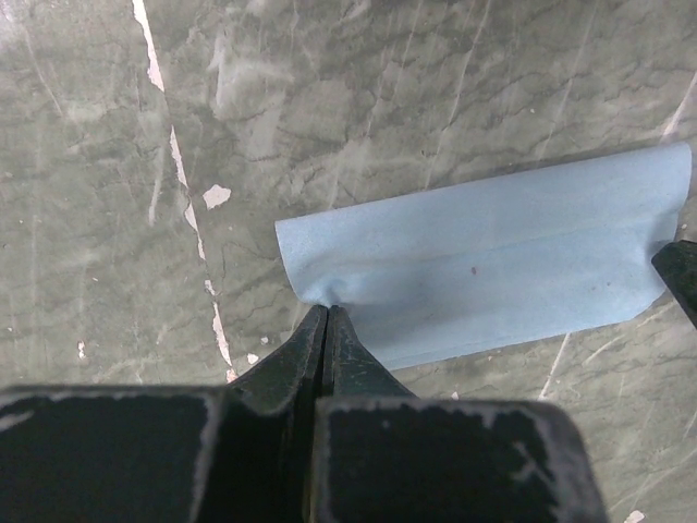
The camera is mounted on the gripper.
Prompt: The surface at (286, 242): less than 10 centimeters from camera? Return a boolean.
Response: false

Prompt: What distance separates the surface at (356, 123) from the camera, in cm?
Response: 13.2

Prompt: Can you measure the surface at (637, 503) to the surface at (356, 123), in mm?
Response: 223

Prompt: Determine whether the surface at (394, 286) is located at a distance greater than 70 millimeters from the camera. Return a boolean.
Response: true

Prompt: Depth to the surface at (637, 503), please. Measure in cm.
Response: 20.4

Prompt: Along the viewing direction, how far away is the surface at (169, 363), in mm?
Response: 153

